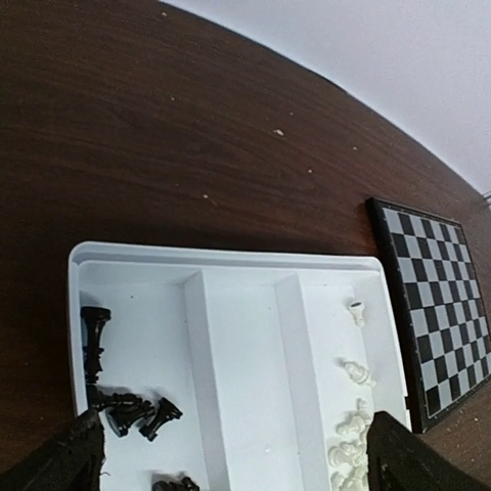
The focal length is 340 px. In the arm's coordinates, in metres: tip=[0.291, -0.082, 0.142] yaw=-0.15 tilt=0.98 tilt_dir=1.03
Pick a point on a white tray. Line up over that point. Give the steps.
White tray: pixel (240, 337)
Where the gripper would land: (138, 419)
Offset right in the picture ≈ 0.074 m
Offset up in the picture ≈ 0.063 m
Picture right, in the arm's axes = (cos(yaw), sin(yaw)) = (cos(-0.15), sin(-0.15)) = (0.989, -0.149)
Picture up, in the arm's axes = (-sin(yaw), cos(yaw)) = (0.149, 0.989)
Move = offset right × picture right + offset up × picture up = 0.074 × (0.989, -0.149) + 0.063 × (0.149, 0.989) = (0.083, 0.051) m
New position = tip + move = (0.291, -0.082) + (0.083, 0.051) = (0.374, -0.031) m
Distance to move = √(0.083² + 0.051²) = 0.097 m
Lined up to begin with (within 0.02 m)? 0.097 ≥ 0.02, so no
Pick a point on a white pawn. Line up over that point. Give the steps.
White pawn: pixel (359, 373)
Where the gripper would land: (138, 419)
Offset right in the picture ≈ 0.195 m
Offset up in the picture ≈ 0.037 m
Picture right, in the arm's axes = (cos(yaw), sin(yaw)) = (cos(-0.15), sin(-0.15)) = (0.989, -0.149)
Picture up, in the arm's axes = (-sin(yaw), cos(yaw)) = (0.149, 0.989)
Move = offset right × picture right + offset up × picture up = 0.195 × (0.989, -0.149) + 0.037 × (0.149, 0.989) = (0.198, 0.008) m
New position = tip + move = (0.291, -0.082) + (0.198, 0.008) = (0.489, -0.074) m
Distance to move = √(0.198² + 0.008²) = 0.198 m
Lined up to begin with (within 0.02 m)? 0.198 ≥ 0.02, so no
